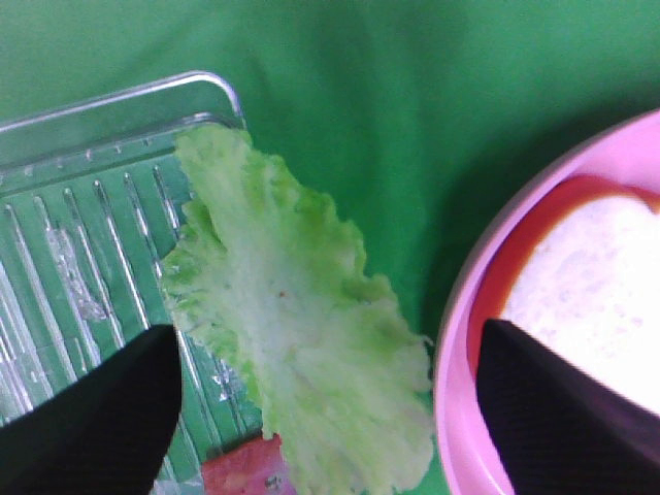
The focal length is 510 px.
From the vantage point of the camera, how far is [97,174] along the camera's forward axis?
0.184 meters

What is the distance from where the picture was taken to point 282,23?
0.180 meters

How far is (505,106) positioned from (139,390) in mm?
156

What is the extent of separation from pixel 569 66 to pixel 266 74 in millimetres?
111

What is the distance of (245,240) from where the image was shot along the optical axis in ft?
0.470

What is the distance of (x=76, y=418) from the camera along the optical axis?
0.258 ft

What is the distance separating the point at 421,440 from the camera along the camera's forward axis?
0.393 ft

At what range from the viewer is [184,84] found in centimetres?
18.0

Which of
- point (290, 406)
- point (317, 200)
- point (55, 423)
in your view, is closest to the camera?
point (55, 423)

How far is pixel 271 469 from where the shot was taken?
203 mm

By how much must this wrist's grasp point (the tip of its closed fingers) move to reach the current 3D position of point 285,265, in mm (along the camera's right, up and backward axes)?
(-11, 21, -10)

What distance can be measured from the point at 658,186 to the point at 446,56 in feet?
0.302

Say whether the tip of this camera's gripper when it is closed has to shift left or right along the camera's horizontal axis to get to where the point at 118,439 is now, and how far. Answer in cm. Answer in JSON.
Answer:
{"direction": "left", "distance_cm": 3.6}

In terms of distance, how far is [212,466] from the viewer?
0.201m

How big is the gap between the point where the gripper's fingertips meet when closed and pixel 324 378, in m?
0.019

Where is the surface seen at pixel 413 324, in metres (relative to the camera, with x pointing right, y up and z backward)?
(0.034, -0.039, -0.201)

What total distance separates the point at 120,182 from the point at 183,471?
4.61 inches

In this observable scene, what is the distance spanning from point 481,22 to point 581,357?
123mm

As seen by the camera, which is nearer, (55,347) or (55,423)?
(55,423)

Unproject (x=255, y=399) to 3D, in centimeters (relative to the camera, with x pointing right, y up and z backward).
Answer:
(-2.6, -6.2, -18.1)

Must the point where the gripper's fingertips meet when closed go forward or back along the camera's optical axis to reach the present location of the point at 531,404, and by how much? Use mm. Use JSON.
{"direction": "back", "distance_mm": 26}

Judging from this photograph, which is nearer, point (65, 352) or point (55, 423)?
point (55, 423)

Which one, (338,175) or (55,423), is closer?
(55,423)

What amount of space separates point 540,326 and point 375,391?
0.270ft

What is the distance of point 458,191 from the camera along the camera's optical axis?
0.193m

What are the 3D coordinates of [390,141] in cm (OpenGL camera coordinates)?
(2.3, 3.1, -18.9)

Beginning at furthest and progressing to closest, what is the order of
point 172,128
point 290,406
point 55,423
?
point 172,128
point 290,406
point 55,423
